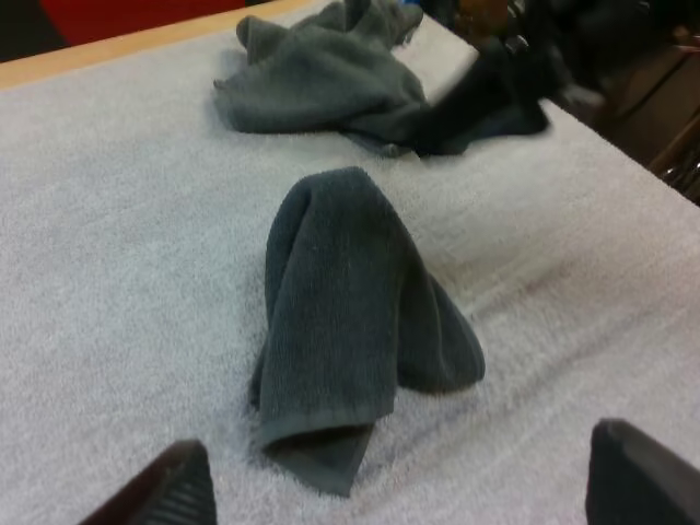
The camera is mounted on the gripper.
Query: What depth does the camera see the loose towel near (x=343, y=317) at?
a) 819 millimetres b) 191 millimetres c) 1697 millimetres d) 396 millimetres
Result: d
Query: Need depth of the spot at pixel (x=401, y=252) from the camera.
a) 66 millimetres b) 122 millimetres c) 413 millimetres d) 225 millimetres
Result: c
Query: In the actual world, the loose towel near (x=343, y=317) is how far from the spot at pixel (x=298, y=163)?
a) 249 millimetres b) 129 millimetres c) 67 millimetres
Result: a
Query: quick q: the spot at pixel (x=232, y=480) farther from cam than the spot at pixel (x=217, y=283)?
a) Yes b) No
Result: b
